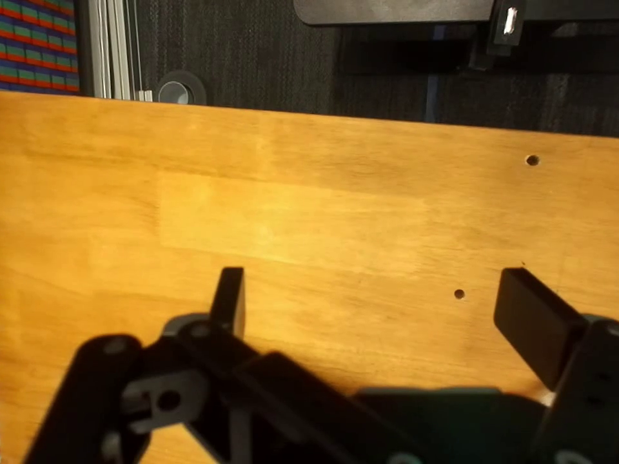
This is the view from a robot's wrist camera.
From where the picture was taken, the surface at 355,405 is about 8.2 cm away.
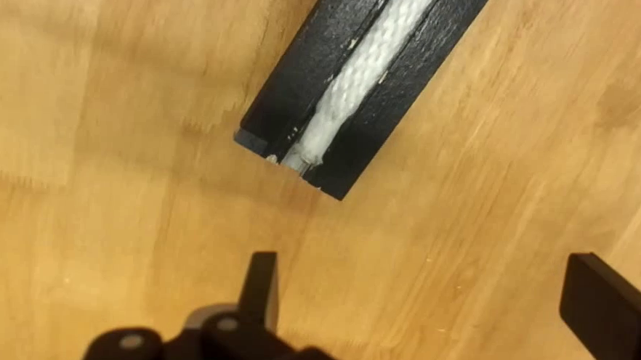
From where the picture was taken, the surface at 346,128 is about 27.9 cm away.
